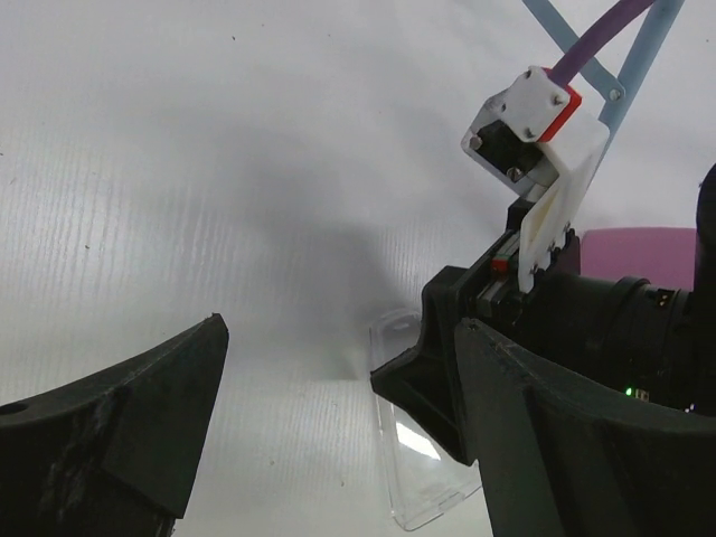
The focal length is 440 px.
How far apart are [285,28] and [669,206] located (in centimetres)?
43.5

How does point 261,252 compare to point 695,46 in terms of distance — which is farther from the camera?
point 695,46

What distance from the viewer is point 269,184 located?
0.860 ft

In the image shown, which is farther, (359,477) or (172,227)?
(359,477)

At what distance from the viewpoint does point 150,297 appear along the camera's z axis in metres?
0.229

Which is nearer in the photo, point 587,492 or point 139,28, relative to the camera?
point 587,492

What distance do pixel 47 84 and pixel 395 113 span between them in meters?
0.203

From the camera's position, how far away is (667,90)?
0.477 meters

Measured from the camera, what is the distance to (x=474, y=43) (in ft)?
1.137

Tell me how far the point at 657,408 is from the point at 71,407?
101 mm

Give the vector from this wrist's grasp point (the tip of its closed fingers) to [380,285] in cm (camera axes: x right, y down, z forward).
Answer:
(2.0, -1.1, 14.6)

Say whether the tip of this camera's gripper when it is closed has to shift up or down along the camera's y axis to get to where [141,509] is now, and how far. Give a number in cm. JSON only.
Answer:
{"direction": "down", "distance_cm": 3.1}

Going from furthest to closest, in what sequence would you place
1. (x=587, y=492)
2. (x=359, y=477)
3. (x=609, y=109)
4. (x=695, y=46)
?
(x=695, y=46) → (x=359, y=477) → (x=609, y=109) → (x=587, y=492)

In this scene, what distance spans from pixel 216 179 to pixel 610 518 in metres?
0.236

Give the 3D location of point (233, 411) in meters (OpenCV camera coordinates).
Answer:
(-0.072, 0.077, 0.247)

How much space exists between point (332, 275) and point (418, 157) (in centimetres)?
11.0

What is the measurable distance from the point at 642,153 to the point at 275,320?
0.419m

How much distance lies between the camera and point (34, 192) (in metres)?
0.208

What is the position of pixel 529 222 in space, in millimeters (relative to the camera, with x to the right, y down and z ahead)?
(65, -20, 168)

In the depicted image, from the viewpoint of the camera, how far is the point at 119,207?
0.735ft

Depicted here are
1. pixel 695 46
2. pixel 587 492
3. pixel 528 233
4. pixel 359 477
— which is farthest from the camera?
pixel 695 46

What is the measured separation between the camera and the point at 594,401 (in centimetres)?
7.7

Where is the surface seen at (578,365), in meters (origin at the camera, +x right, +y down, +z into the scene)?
(0.086, 0.036, 0.172)

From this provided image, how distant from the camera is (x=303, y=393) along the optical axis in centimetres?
26.7

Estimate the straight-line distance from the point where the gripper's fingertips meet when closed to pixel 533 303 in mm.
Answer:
85

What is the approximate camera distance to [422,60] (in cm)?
32.1

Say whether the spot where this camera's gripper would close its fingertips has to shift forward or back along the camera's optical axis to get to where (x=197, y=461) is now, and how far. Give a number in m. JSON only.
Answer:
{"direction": "back", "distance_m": 0.025}
